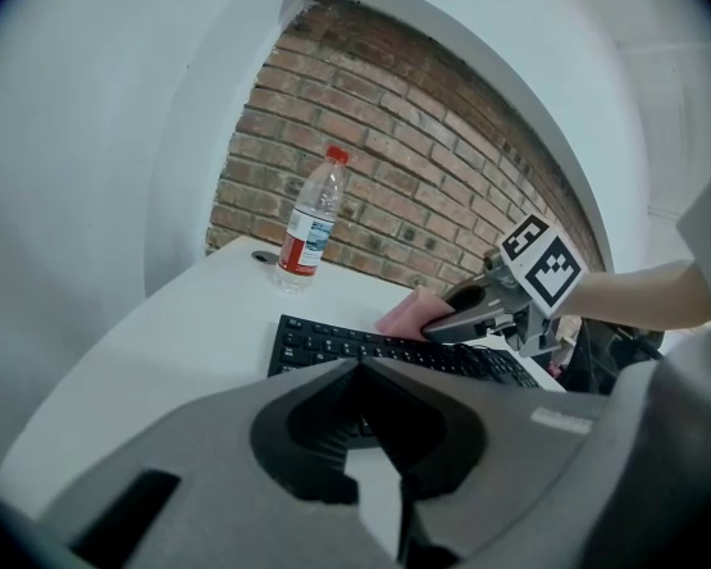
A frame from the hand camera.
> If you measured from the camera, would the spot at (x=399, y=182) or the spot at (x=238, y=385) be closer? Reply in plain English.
Should be the spot at (x=238, y=385).
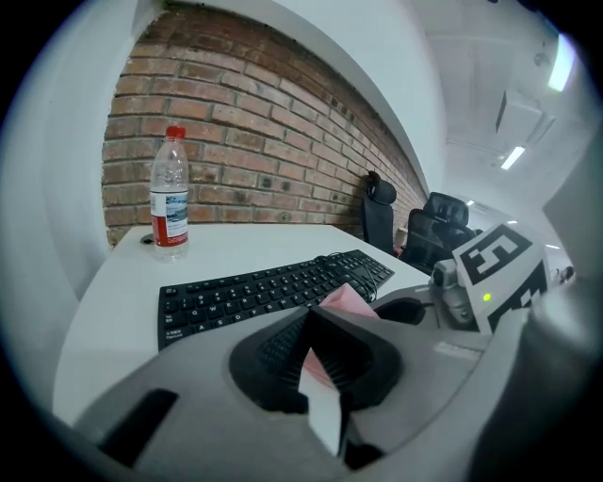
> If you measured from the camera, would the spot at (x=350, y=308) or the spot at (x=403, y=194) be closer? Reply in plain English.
Should be the spot at (x=350, y=308).
